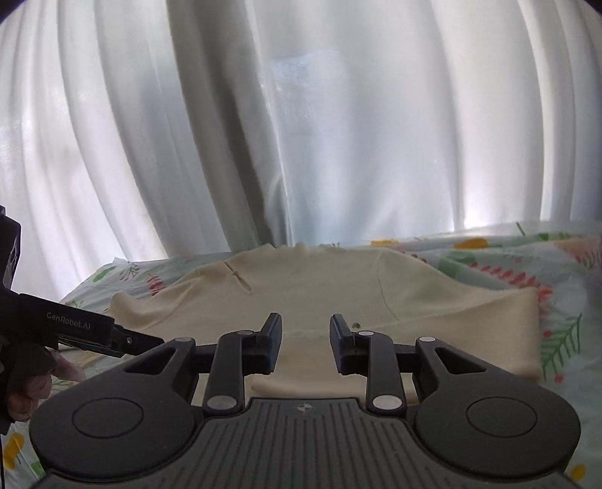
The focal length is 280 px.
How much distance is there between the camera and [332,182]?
0.506 meters

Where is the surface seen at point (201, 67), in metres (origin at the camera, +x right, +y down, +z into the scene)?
(-0.193, -0.350, 0.412)

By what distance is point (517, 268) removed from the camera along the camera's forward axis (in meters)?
0.300

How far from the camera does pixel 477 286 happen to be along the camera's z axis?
1.007 ft

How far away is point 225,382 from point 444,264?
36.7 cm

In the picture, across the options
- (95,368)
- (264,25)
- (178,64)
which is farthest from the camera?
(178,64)

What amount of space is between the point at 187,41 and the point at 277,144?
0.285 metres

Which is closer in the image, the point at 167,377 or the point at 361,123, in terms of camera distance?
the point at 167,377

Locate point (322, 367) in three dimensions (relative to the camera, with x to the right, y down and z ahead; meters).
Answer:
(0.018, 0.113, 0.268)

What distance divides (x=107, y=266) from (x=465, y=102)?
3.288 ft

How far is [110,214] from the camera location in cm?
64.5

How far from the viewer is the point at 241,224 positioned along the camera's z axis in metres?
0.582

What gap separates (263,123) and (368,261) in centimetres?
30.9

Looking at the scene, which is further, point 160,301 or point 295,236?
point 295,236

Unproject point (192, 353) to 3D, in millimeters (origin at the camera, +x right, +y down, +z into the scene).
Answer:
(-37, 32, 82)

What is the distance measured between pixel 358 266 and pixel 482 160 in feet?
0.972

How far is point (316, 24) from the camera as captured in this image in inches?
13.93

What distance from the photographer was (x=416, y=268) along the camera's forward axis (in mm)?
362

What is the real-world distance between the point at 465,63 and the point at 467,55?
1.5cm

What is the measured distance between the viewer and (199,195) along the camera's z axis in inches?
22.48

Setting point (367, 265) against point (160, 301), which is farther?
point (160, 301)

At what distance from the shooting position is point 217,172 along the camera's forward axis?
1.708 ft

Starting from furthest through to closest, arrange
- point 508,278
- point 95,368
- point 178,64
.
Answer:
1. point 178,64
2. point 95,368
3. point 508,278
